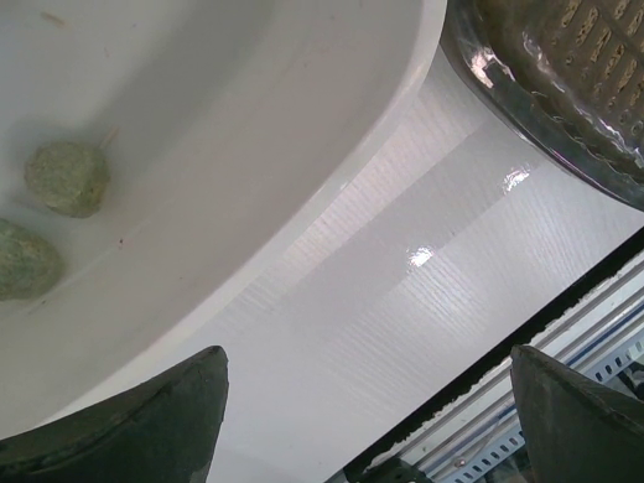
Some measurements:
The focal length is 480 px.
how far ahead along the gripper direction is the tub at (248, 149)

91 mm

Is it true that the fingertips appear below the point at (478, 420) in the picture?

no

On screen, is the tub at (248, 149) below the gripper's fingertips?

no

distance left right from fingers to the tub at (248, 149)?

49 mm left

